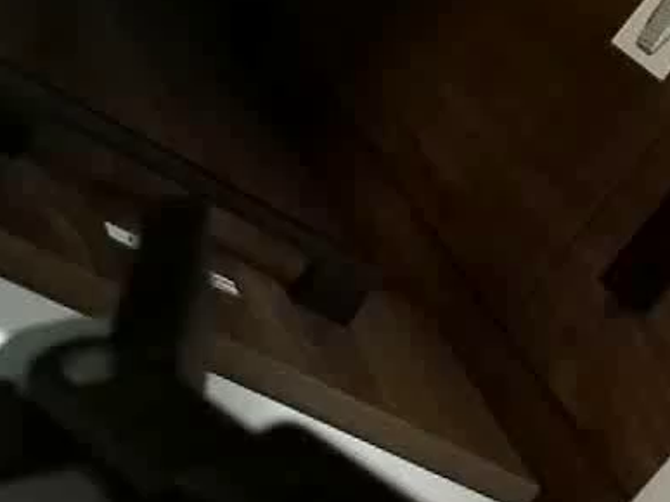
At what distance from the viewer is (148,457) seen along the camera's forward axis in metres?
0.101

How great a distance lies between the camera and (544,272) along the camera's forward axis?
30.12 inches

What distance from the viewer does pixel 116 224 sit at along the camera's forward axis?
582 mm

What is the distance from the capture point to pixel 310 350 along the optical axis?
57.6cm

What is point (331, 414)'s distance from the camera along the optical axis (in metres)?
0.556

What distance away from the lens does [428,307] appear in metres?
0.820

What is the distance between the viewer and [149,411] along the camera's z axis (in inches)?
4.38

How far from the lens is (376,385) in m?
0.595

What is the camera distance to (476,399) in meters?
0.709
